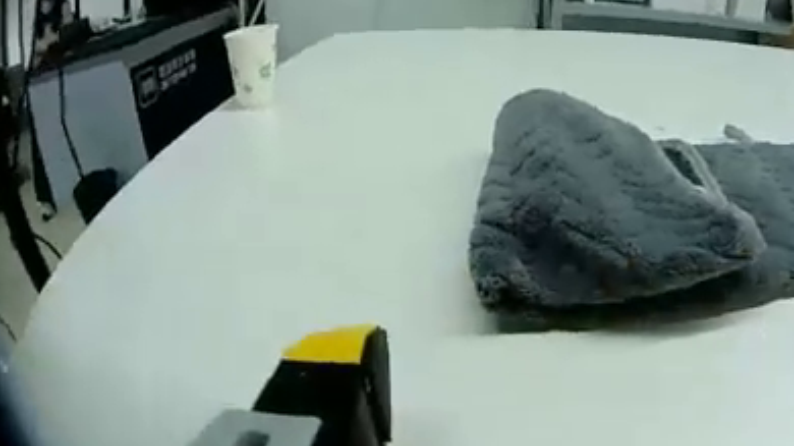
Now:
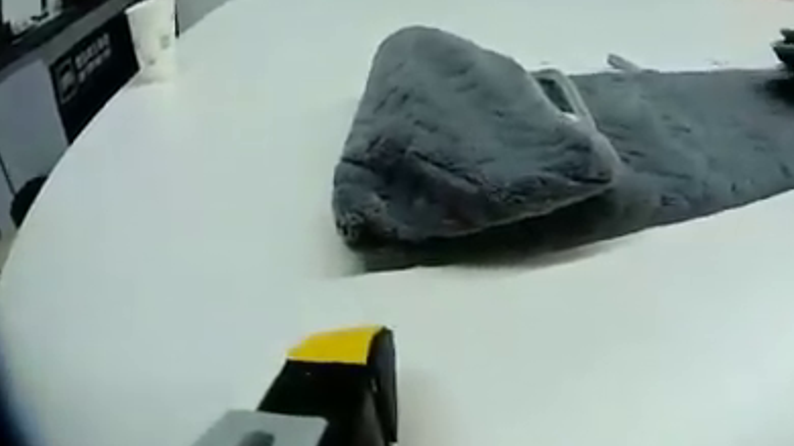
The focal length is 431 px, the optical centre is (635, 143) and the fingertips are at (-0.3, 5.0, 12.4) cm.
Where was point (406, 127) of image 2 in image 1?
[552, 195]
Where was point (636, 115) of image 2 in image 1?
[758, 187]
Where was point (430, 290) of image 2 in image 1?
[566, 354]
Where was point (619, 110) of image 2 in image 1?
[742, 183]
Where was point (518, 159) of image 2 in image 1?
[662, 233]
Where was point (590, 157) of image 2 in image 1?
[736, 234]
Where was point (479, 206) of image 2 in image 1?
[628, 278]
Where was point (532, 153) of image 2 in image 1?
[674, 227]
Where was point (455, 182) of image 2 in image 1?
[606, 253]
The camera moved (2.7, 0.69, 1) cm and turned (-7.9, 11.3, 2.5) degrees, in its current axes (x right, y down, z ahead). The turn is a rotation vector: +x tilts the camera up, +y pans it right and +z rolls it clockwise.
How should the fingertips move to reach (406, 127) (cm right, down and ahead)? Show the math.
Match in image 1: (552, 195)
Lens distortion: too large to triangulate
Depth by eye ≈ 17.4 cm
Right of the camera ≈ -10.3 cm
Down from the camera ≈ -0.7 cm
Offset = (right, down, depth) − fingertips = (-10.3, -0.7, 17.4) − (-0.3, 5.0, 12.4) = (-10.0, -5.7, 5.0) cm
Would the fingertips close on that exact spot? no
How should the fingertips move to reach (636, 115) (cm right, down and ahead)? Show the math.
Match in image 1: (758, 187)
Lens distortion: too large to triangulate
Depth by eye ≈ 28.9 cm
Right of the camera = (x − centre x) × depth ÷ focal length = (636 − 635) × 28.9 ÷ 431 = 0.1 cm
Down from the camera = (y − centre y) × depth ÷ focal length = (115 − 143) × 28.9 ÷ 431 = -1.9 cm
Offset = (right, down, depth) − fingertips = (0.1, -1.9, 28.9) − (-0.3, 5.0, 12.4) = (0.4, -6.9, 16.5) cm
Would the fingertips close on that exact spot? no
